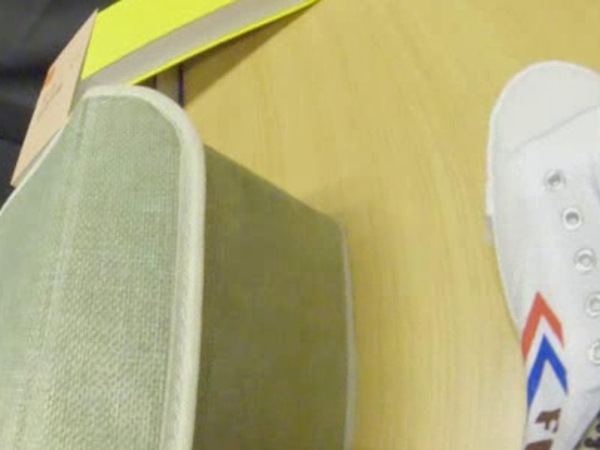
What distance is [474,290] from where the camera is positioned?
23.8cm

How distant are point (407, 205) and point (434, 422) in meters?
0.144

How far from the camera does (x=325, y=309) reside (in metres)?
0.250

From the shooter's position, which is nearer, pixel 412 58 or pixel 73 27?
pixel 412 58

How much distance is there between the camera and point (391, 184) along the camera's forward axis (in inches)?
12.34

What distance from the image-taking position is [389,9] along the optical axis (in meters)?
0.380

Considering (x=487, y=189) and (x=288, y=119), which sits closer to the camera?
(x=487, y=189)

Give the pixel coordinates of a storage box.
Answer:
(276,321)

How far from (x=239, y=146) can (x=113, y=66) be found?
166 mm

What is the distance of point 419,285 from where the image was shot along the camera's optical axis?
0.264m

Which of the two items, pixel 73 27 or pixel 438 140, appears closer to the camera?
pixel 438 140

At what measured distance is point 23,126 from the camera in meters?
0.927

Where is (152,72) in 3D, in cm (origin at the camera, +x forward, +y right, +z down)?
(46.2, -14.0, -18.6)

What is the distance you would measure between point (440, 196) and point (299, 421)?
16.4cm

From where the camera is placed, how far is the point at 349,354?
0.854 ft

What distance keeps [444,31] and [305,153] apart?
168 mm

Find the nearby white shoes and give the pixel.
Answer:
[594, 275]

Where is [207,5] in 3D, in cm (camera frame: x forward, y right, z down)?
(43.3, -6.8, -25.4)

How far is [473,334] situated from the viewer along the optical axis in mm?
226
